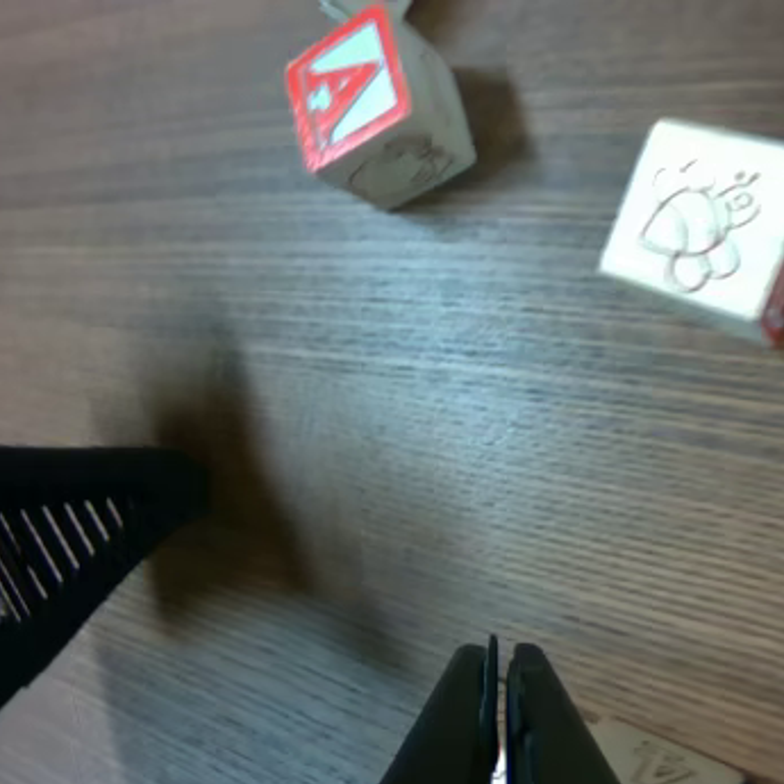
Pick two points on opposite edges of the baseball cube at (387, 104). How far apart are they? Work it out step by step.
True span ≈ 4.1 cm
Opposite edges: (302, 150), (449, 72)
Span in the image = √((449 - 302)² + (150 - 72)²) = 166 px
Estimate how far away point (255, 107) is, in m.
0.22
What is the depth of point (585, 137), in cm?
17.1
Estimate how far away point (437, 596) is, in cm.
18.3
